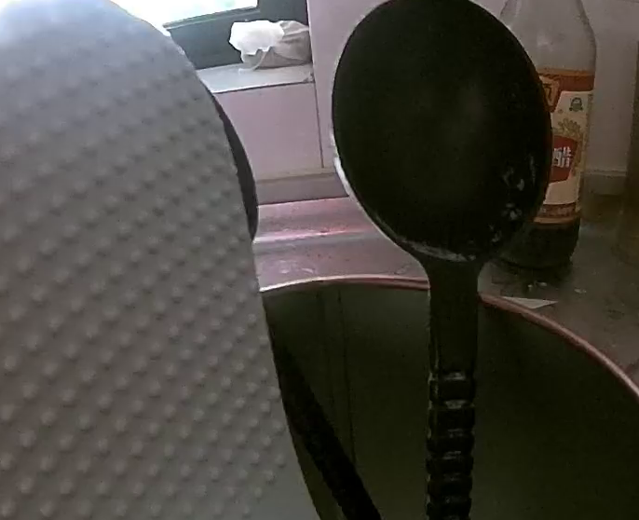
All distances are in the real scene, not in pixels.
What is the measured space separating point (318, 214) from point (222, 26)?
0.662ft

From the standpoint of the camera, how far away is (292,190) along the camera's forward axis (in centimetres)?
43.9

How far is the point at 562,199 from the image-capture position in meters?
0.352

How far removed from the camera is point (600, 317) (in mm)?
329

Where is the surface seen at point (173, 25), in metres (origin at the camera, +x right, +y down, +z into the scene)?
(-0.134, -0.226, 0.500)

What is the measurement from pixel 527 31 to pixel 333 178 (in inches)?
7.06

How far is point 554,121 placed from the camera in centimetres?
33.2

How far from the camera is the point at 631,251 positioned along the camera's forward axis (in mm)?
389

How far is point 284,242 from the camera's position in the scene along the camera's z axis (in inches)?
17.32

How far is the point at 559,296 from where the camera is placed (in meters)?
0.353

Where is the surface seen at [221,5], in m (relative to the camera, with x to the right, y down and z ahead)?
(-0.095, -0.254, 0.520)

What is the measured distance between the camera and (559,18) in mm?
325

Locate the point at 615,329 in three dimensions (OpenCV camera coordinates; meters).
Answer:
(0.179, 0.034, 0.317)

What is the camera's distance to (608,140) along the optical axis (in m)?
0.406
